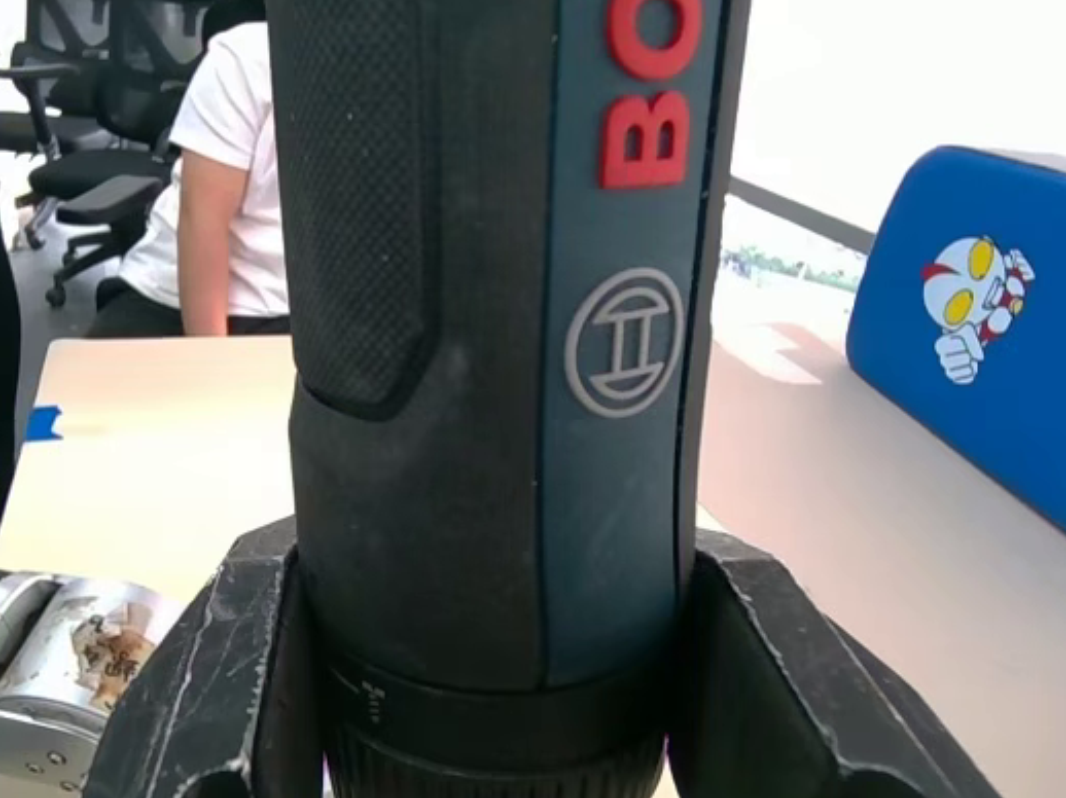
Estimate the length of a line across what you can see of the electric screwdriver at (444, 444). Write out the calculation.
Actual size ≈ 3.4 cm
Edges: (291, 444), (696, 444)
Apparent size = 696 − 291 = 405 px
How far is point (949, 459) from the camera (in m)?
0.56
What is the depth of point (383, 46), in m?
0.05
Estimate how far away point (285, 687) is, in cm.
6.5
